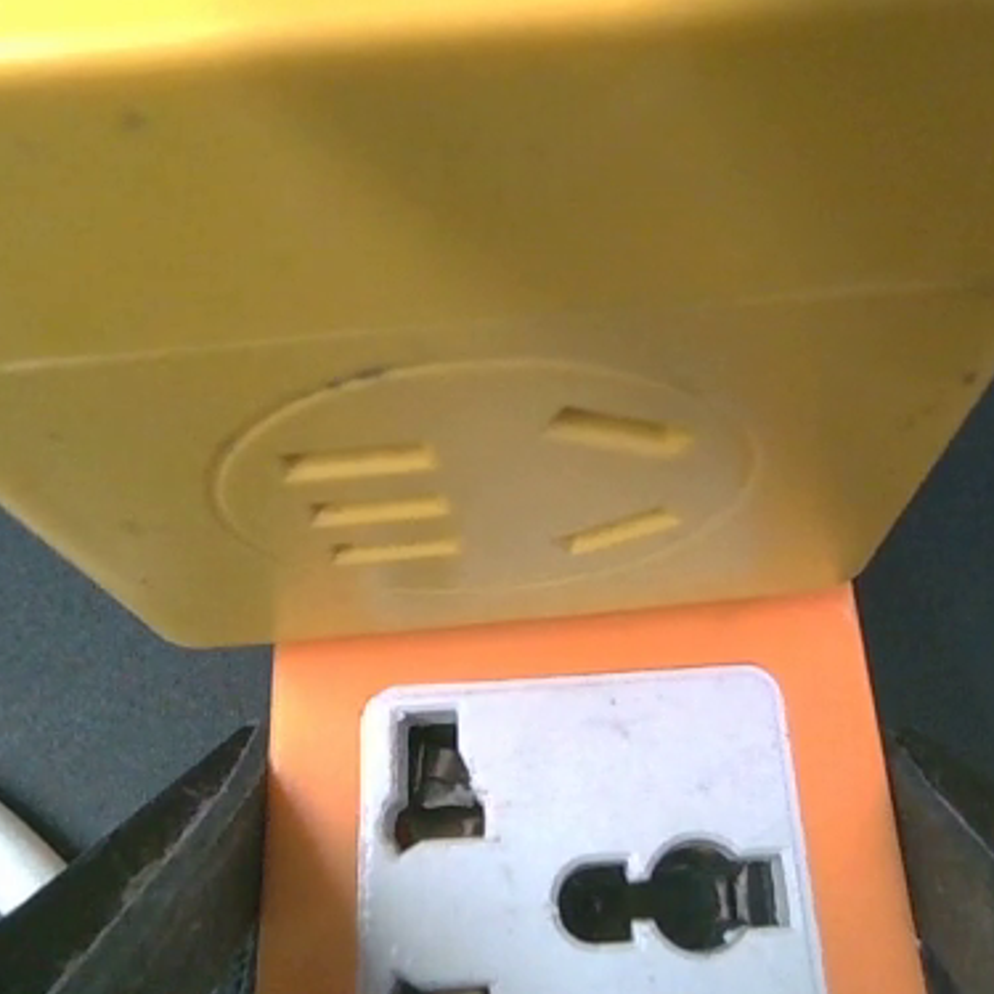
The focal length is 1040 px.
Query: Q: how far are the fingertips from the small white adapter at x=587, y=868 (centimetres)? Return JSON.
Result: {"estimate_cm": 1.4}
